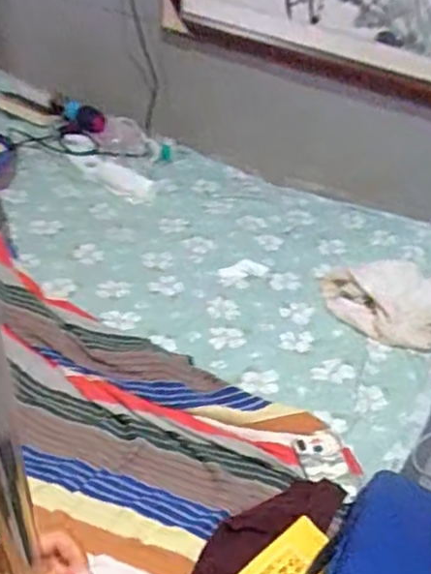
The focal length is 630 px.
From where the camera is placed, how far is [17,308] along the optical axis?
1.418 meters

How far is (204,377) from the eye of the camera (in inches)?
50.05

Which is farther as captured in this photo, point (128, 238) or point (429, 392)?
point (128, 238)

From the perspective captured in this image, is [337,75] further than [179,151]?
No

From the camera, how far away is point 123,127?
6.969 feet

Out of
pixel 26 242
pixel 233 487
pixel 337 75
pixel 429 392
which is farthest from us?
pixel 337 75

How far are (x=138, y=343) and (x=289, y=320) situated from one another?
14.87 inches

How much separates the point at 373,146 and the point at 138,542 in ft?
4.692

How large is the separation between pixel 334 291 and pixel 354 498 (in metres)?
0.615

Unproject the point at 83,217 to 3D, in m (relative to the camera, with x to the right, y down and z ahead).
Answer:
(-0.373, -0.195, 1.812)

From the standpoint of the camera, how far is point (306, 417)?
3.946 ft

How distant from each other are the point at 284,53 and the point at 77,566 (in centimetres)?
176.5

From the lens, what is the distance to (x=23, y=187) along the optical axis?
1.916 meters

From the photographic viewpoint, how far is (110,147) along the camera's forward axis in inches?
82.35

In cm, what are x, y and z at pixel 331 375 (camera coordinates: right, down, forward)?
(24.7, 18.8, 132.8)

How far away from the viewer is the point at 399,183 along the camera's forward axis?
77.01 inches

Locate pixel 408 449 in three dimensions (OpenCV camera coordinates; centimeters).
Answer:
(35.8, 30.3, 114.8)

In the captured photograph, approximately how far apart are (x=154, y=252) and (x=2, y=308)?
47.6 centimetres

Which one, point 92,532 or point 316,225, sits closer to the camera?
point 92,532

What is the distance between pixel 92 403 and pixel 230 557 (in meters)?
0.443

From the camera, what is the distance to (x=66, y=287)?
5.062 ft

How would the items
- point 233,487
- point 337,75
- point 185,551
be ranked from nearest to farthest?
1. point 185,551
2. point 233,487
3. point 337,75

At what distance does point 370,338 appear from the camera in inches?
56.49
